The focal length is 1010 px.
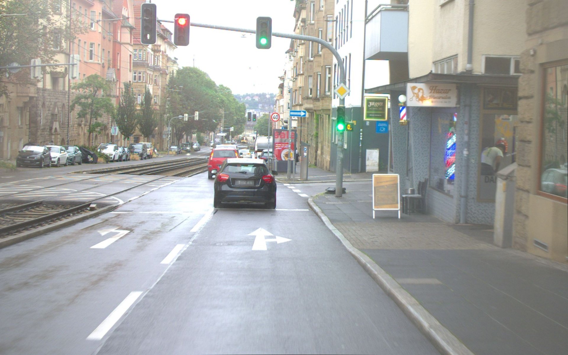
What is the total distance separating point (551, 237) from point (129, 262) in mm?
6146

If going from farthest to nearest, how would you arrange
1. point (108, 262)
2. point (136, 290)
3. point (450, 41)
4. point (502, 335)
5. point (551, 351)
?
point (450, 41)
point (108, 262)
point (136, 290)
point (502, 335)
point (551, 351)

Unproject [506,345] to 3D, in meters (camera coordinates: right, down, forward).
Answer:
(1.76, 1.35, 7.99)

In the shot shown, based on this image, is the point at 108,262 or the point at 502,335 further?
the point at 108,262

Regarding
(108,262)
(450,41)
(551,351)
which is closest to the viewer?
(551,351)

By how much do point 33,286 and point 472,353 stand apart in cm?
616

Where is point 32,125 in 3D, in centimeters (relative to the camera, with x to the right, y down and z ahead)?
(-1937, -371, 7864)

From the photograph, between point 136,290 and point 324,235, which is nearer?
point 136,290

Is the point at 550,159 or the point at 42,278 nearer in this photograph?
the point at 42,278

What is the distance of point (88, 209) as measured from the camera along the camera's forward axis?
27.4 metres

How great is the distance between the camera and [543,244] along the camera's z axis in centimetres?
1523

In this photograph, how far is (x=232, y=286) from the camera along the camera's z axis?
40.1ft

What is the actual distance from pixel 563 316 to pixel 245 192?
18.7m

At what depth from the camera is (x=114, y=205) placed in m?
29.5

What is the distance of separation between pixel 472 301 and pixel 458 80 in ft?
36.3

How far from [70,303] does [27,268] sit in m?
3.55

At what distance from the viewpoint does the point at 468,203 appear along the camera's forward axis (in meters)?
21.8

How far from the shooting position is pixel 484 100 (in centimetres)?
2169

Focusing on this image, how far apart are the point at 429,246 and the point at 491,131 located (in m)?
5.06

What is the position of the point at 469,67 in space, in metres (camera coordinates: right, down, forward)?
(4.00, -2.27, 21.69)

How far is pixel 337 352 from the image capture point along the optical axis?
806cm

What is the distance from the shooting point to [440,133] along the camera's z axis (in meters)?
25.6

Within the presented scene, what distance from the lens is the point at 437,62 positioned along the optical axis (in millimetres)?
25603
